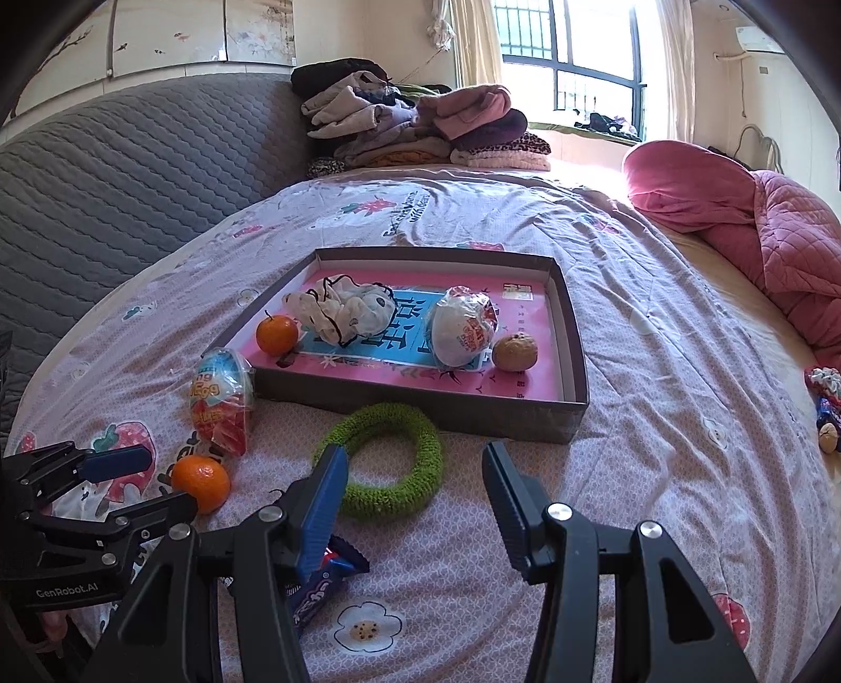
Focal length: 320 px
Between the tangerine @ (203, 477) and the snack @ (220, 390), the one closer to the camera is the tangerine.
